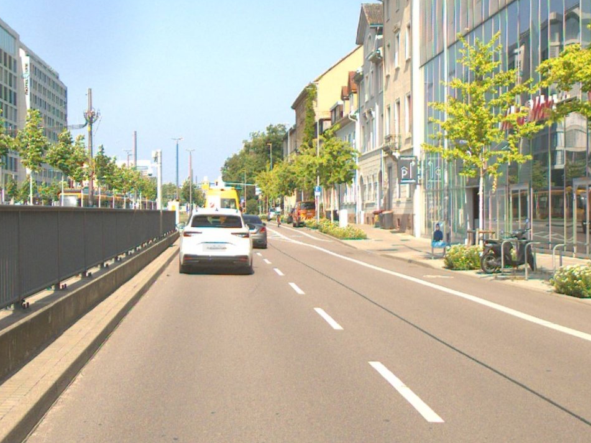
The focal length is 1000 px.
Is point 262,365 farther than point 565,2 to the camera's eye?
No

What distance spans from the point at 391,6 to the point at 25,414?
5993cm

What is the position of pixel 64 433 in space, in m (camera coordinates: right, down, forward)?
(-1.60, 1.40, 6.89)

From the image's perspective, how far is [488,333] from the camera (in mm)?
13299

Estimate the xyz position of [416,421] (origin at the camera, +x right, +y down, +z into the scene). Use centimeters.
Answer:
(87, 139, 737)

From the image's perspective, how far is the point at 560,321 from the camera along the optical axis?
15.1m

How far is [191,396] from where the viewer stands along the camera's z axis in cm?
825

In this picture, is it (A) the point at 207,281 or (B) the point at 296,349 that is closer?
(B) the point at 296,349

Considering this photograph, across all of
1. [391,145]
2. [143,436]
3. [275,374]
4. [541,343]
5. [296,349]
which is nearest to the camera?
[143,436]

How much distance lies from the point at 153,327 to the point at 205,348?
200 cm

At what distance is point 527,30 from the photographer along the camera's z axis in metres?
36.8

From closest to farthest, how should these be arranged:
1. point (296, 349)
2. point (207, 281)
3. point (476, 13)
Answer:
1. point (296, 349)
2. point (207, 281)
3. point (476, 13)

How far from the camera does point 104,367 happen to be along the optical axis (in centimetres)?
972

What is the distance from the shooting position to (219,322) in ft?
45.3

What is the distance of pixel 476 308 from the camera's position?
16889 millimetres

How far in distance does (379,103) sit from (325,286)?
50.2m

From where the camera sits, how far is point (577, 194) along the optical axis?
3255 centimetres

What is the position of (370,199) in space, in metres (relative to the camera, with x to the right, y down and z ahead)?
(5.45, -1.55, 73.83)

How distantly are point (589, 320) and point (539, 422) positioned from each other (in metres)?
8.17

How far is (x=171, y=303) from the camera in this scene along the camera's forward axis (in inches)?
647

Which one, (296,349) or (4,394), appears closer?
(4,394)

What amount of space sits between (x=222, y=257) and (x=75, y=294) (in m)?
11.7

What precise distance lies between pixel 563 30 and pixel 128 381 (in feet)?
90.3
